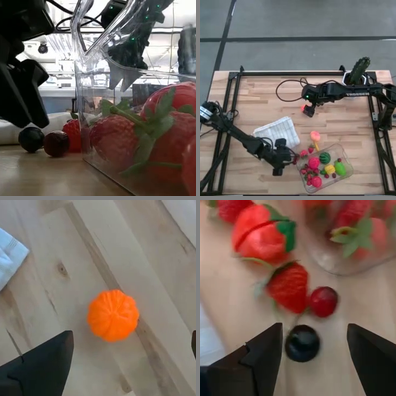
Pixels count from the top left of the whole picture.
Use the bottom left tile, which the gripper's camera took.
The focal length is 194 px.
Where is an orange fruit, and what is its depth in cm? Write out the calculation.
Location: (112, 315)
Edge pixels: (90, 301), (134, 329)
Apparent span = sqrt((134 - 90)**2 + (329 - 301)**2) = 52 px
True span ~ 5.1 cm
Distance = focal length * true span / apparent span = 194 * 5.1 / 52 = 19.0 cm
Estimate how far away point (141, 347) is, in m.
0.21
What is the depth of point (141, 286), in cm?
22.1
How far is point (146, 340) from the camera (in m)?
0.22
